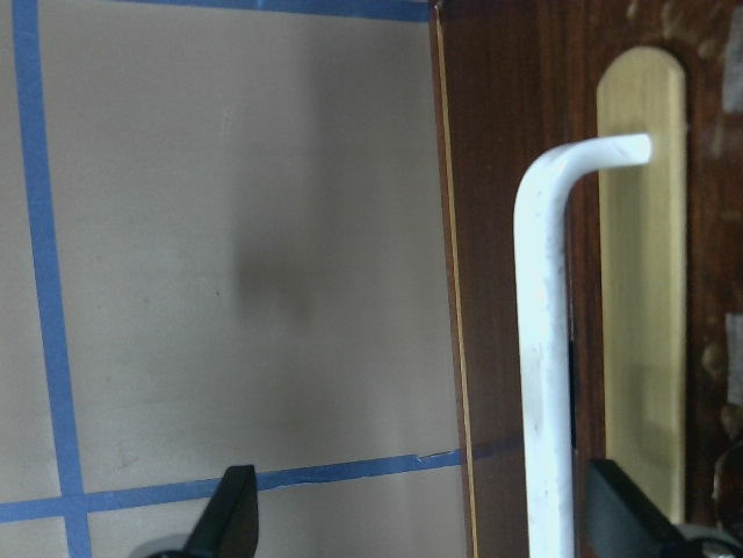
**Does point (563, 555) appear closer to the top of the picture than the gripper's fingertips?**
No.

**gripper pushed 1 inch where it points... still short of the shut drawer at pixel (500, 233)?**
Yes

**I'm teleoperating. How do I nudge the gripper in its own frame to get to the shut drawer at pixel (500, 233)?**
You'd move 4 centimetres to the right, 7 centimetres up and 8 centimetres forward.

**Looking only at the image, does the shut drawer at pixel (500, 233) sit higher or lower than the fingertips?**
In the image, the shut drawer at pixel (500, 233) appears higher than the fingertips.

